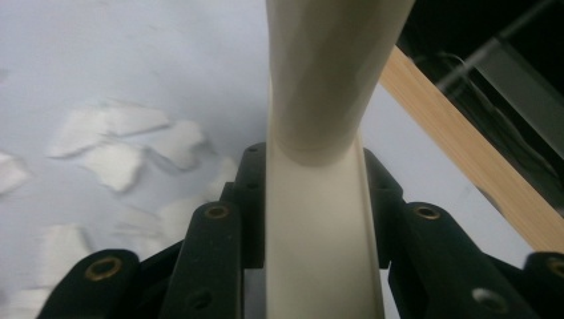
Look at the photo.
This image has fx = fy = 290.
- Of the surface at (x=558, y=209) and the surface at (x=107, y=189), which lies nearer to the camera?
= surface at (x=107, y=189)
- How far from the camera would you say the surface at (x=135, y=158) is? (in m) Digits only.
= 0.14
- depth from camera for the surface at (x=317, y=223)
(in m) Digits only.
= 0.08
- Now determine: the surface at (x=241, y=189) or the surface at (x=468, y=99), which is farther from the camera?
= surface at (x=468, y=99)
